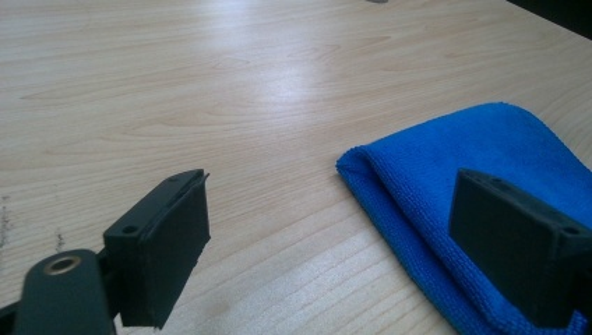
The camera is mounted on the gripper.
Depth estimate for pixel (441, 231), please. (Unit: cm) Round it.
About 14 centimeters from the camera.
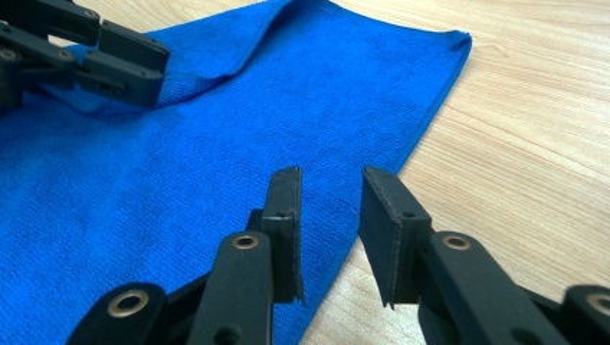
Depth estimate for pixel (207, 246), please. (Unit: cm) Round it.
About 15 centimeters from the camera.
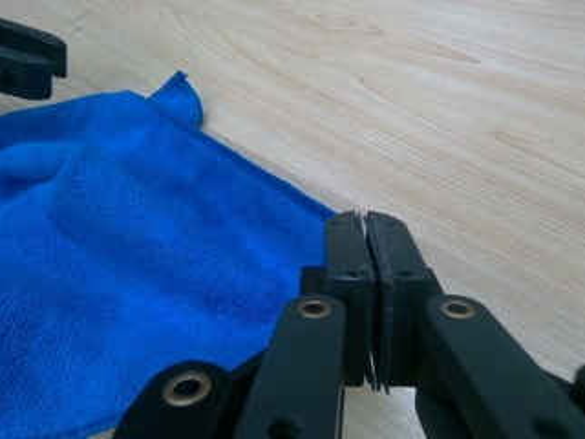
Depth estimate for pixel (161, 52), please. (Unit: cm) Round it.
About 32 centimeters from the camera.
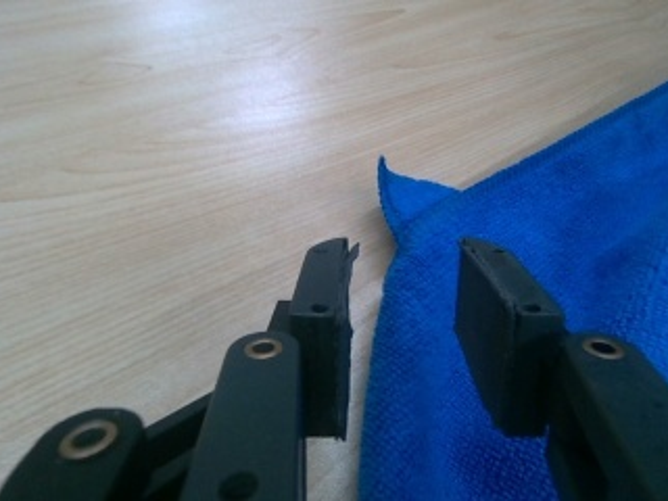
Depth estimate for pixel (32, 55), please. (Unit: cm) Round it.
About 21 centimeters from the camera.
